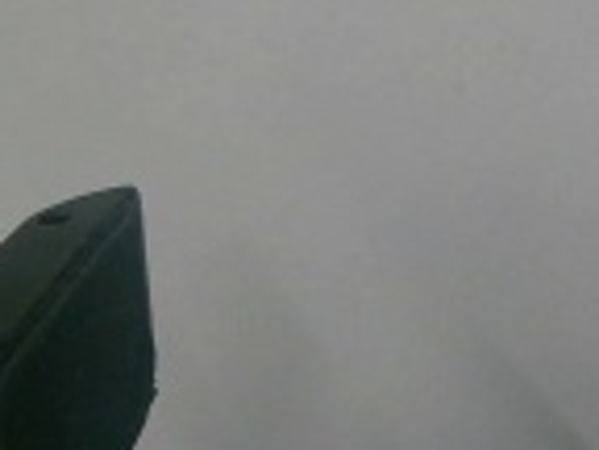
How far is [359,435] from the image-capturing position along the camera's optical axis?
13.6cm

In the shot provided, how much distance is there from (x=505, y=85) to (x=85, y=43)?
0.274 ft

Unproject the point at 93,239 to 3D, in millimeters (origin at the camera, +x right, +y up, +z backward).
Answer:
(-19, -1, -87)

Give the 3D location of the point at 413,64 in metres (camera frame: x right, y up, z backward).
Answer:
(0.022, 0.031, -0.172)

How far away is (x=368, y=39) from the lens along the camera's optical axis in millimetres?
177

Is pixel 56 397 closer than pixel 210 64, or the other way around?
pixel 56 397

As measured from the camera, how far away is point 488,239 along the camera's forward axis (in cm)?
15.0

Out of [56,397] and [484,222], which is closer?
[56,397]

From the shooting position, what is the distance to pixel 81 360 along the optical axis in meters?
0.081

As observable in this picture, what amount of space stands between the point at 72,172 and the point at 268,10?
51 millimetres

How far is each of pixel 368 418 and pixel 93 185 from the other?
6.6 centimetres

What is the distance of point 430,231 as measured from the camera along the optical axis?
0.152m

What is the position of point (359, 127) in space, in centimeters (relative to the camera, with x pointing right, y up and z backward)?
(1.2, 1.8, -16.5)

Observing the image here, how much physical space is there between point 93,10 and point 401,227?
0.082m

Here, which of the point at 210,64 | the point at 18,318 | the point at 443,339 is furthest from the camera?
the point at 210,64

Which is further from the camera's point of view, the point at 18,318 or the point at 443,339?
the point at 443,339

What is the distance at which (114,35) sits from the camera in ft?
0.606

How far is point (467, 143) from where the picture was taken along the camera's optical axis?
0.527 ft

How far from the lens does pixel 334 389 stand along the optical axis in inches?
5.50

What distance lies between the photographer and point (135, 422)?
9.3cm

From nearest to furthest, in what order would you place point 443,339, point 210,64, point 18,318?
point 18,318, point 443,339, point 210,64

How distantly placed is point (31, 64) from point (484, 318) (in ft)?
0.336
